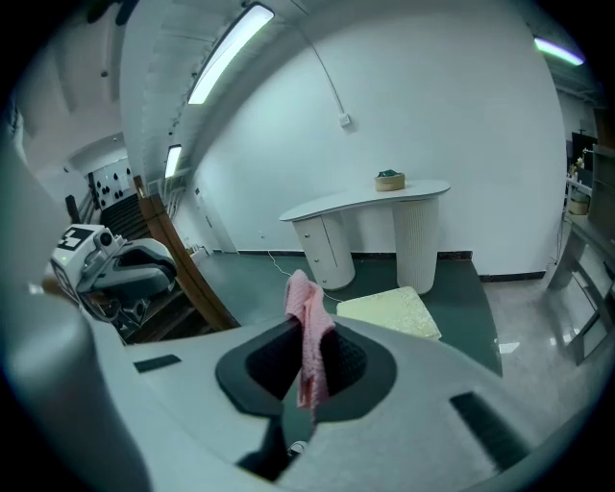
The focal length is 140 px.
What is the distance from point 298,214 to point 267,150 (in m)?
1.090

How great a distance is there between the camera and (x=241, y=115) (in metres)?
1.403

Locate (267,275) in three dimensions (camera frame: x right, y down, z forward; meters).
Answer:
(-0.590, 0.484, 1.959)

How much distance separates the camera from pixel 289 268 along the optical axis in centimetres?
193.9

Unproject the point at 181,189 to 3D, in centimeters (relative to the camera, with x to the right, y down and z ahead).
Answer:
(-401.4, -160.8, 348.6)

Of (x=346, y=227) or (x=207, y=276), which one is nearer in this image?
(x=346, y=227)

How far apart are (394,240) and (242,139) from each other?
7.251 feet

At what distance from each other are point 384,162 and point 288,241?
1567mm

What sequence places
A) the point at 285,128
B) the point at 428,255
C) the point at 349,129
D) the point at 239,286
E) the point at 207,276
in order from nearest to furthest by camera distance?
the point at 428,255 < the point at 349,129 < the point at 285,128 < the point at 239,286 < the point at 207,276

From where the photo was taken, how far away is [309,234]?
3.486ft

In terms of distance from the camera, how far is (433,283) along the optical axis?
0.910m

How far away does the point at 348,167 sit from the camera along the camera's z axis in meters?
1.177

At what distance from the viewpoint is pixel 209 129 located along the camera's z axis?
5.940ft

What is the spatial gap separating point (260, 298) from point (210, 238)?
3.804 metres

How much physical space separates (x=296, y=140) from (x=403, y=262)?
4.759 feet

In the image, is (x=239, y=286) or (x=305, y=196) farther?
(x=239, y=286)

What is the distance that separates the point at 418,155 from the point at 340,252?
0.983 m

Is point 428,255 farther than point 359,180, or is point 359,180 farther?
point 359,180

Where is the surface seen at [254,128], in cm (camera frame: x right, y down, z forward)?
(-67.0, -137.2, 142.3)

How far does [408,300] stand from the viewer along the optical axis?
0.484 m

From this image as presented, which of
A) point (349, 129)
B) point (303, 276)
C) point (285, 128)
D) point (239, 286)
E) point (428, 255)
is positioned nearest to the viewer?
point (303, 276)

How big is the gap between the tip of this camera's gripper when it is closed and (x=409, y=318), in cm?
52.9

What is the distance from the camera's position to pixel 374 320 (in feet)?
1.544

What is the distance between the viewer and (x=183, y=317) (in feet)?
3.416

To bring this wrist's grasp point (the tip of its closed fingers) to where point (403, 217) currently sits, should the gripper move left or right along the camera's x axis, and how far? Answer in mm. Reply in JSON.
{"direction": "right", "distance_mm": 545}

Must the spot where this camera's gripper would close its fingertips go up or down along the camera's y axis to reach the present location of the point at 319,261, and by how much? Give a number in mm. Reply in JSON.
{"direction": "down", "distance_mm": 117}

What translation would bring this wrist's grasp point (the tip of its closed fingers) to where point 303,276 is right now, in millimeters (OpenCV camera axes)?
(2, -23, 14)
